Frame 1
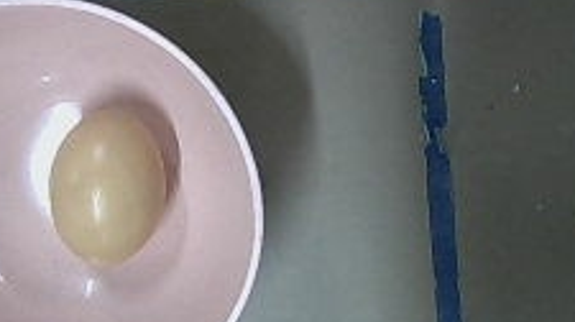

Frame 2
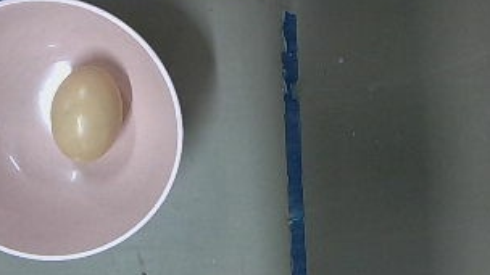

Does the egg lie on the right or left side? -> Left.
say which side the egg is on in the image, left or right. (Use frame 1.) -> Left.
